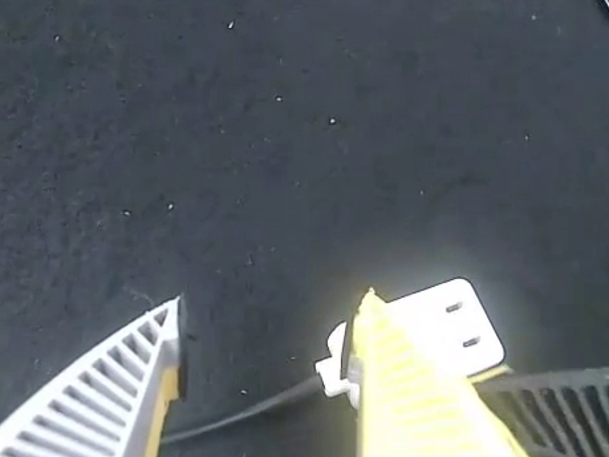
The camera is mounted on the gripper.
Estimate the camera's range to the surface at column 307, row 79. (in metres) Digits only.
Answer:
0.254
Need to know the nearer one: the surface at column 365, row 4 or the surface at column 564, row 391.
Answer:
surface at column 564, row 391
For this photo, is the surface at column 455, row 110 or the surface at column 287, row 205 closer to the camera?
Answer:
surface at column 287, row 205
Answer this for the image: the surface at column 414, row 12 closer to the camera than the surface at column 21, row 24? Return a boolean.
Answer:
false
